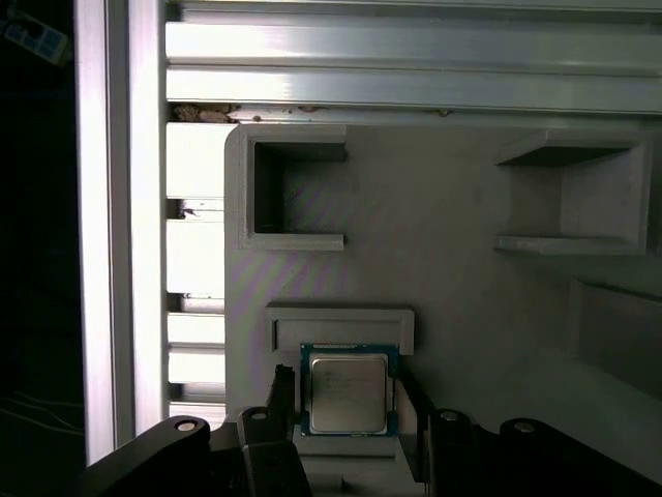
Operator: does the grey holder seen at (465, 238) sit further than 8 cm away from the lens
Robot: yep
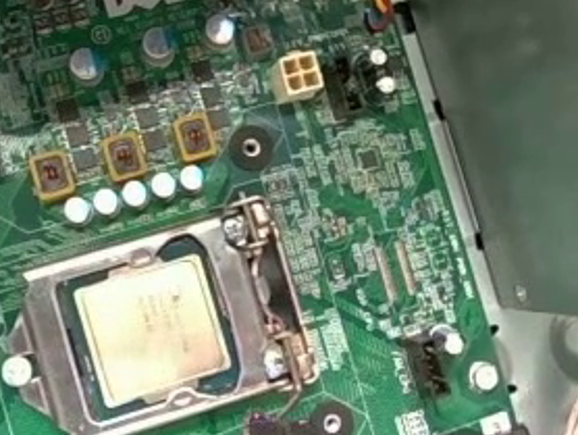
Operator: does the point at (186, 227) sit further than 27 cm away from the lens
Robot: nope
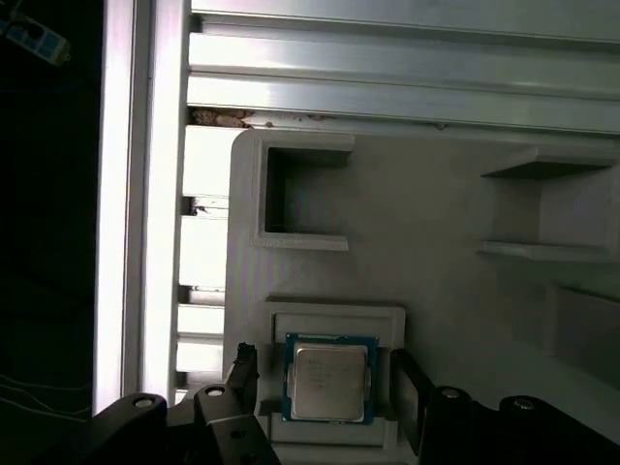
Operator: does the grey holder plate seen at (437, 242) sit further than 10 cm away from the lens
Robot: yep
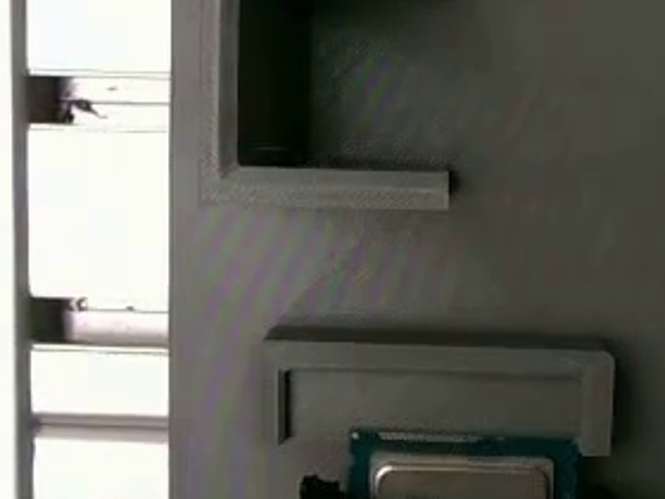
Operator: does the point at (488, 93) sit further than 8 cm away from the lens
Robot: yep
